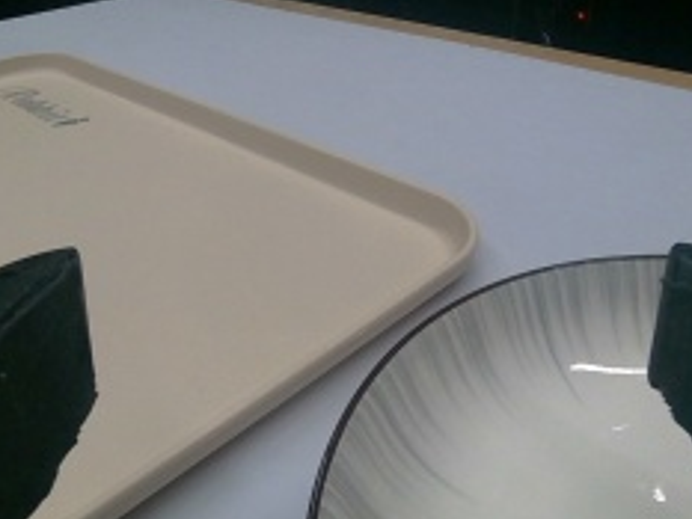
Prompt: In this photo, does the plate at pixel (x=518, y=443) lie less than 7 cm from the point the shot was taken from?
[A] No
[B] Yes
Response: A

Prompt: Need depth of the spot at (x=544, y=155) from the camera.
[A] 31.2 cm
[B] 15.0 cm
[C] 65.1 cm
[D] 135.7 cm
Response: A

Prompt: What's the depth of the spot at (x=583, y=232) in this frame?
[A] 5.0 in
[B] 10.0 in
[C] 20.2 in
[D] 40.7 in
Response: B

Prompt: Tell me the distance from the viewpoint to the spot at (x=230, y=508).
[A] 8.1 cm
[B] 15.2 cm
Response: B

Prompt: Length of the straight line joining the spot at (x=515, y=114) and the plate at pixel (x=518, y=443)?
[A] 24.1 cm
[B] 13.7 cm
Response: A

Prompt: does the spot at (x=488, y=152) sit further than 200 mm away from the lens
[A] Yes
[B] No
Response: A

